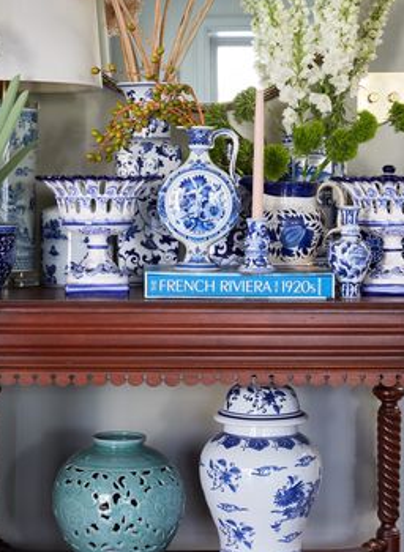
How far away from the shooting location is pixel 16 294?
2.41 m

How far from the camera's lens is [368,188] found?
2398 millimetres

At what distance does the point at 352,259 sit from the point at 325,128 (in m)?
0.35

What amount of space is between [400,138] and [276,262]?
0.54m

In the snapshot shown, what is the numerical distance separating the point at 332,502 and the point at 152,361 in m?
0.81

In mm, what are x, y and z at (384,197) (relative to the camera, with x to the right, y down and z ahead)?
(365, -156, 2402)

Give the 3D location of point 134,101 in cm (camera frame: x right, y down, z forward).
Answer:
(-14, -38, 259)

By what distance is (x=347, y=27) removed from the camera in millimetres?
2485

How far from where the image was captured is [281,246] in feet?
8.12

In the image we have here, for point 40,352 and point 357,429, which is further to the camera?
point 357,429

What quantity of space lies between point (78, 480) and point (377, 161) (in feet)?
3.32

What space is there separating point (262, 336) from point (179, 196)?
1.09ft

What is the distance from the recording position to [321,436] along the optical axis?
9.35 feet

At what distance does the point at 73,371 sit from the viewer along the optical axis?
2269 mm

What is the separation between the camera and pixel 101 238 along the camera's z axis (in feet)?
7.78

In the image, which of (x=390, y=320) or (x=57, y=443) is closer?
(x=390, y=320)

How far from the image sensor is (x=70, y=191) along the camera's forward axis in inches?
92.6

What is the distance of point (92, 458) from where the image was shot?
8.42ft

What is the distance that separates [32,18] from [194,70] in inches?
17.3

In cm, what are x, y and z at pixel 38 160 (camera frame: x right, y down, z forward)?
(-38, -27, 279)
